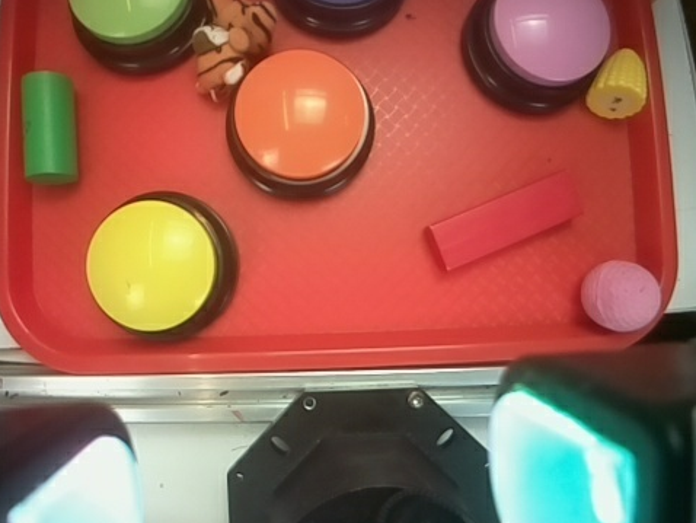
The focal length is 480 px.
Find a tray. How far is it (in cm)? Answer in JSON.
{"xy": [319, 332], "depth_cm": 29.3}
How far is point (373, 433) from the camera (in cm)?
27.0
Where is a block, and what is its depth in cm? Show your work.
Location: (505, 223)
Edges: (433, 252), (576, 191)
Size in the image = sqrt((576 - 433)^2 + (252 - 191)^2) = 155 px
Real size ≈ 9.6 cm
Depth = focal length * real size / size in the image = 480 * 9.6 / 155 = 29.7 cm
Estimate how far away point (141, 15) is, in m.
0.269
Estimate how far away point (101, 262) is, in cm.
26.4
